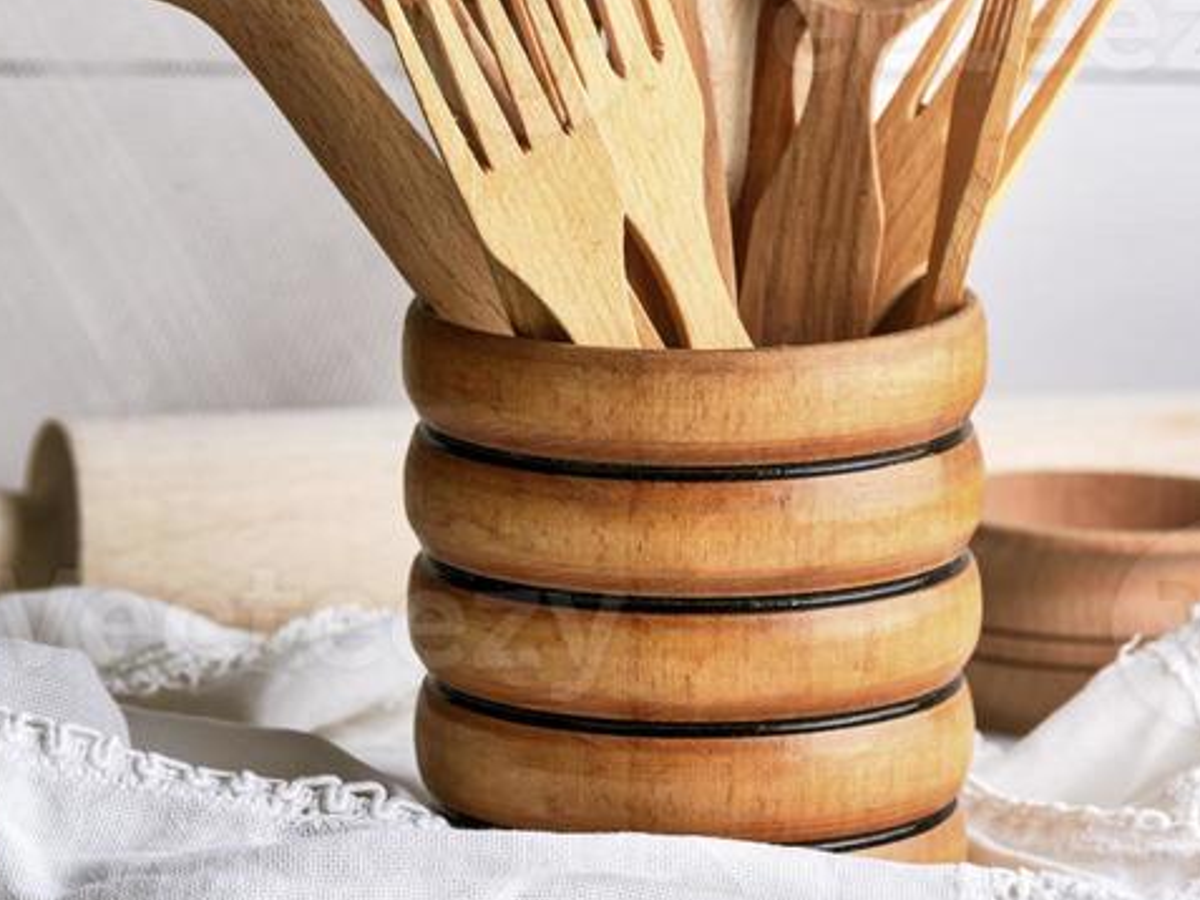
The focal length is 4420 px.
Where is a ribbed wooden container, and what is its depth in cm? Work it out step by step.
Pixel: (698, 584)
Edges: (416, 534), (974, 629)
Apparent size = sqrt((974 - 416)^2 + (629 - 534)^2) = 566 px
Real size ≈ 9.3 cm
Distance = focal length * real size / apparent size = 4420 * 9.3 / 566 = 72.6 cm
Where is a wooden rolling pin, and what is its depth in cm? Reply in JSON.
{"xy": [61, 526], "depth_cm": 92.1}
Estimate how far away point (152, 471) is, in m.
0.918
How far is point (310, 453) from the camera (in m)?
0.926
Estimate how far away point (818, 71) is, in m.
0.766
